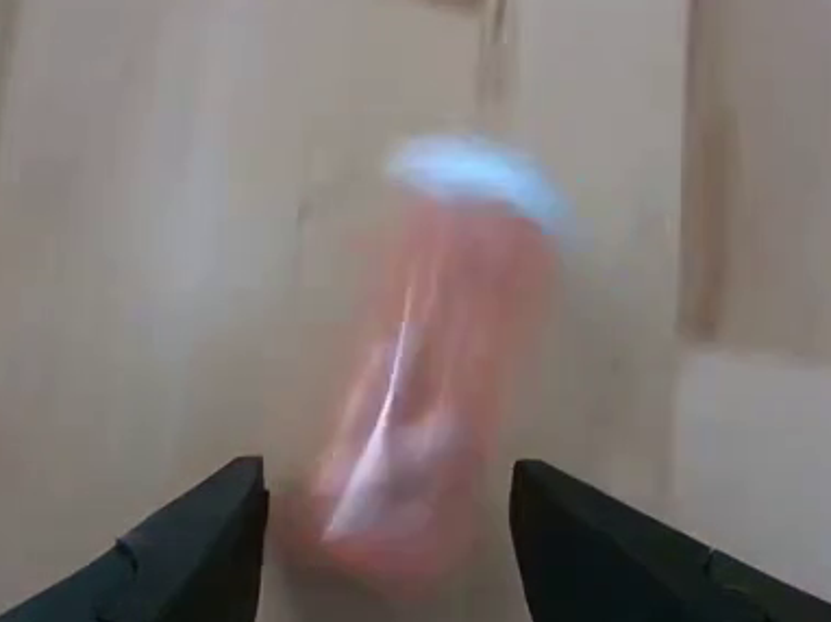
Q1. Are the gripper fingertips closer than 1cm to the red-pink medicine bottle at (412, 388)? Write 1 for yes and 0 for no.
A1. 0

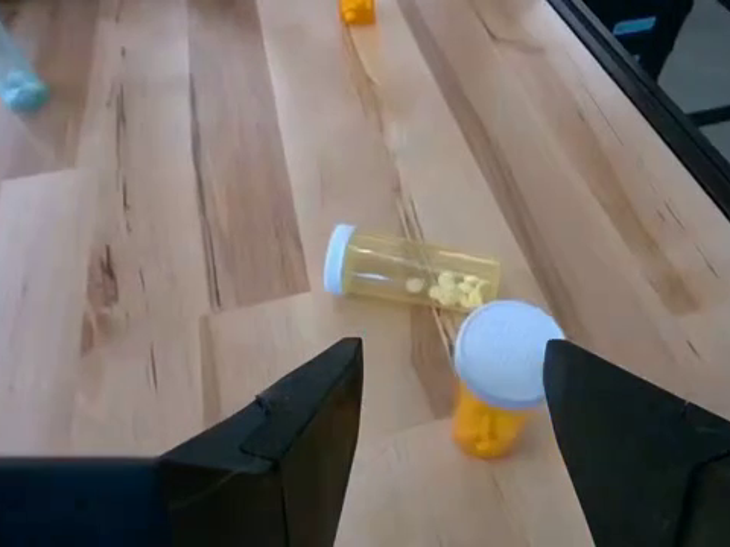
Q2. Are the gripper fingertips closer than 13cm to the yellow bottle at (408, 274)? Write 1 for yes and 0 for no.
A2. 1

